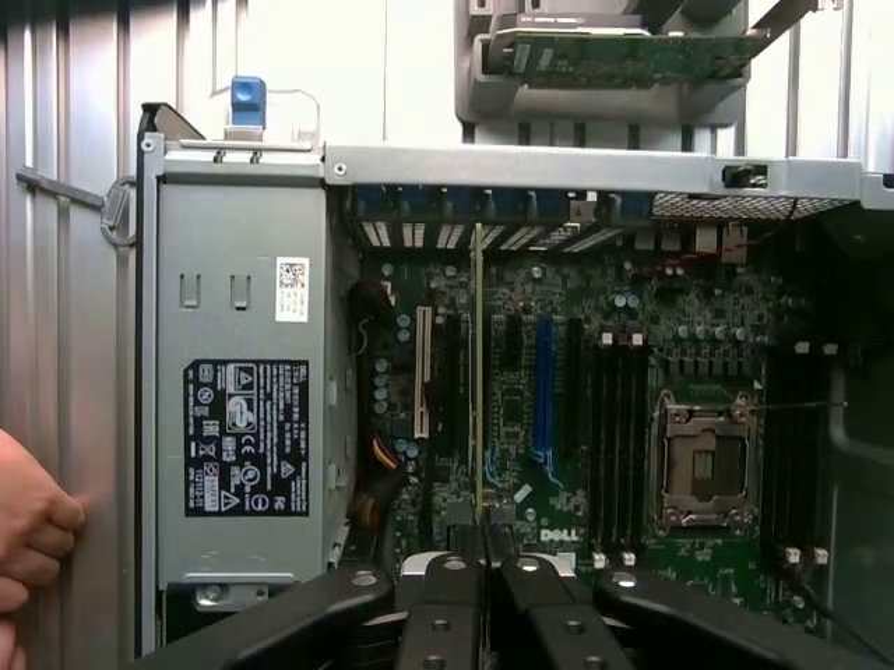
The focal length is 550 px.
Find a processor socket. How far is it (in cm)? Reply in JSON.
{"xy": [703, 464], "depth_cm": 38.2}
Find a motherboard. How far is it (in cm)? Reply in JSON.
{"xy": [653, 377], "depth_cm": 38.1}
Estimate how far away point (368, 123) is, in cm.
38.2
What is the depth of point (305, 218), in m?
0.22
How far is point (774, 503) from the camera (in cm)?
38.6
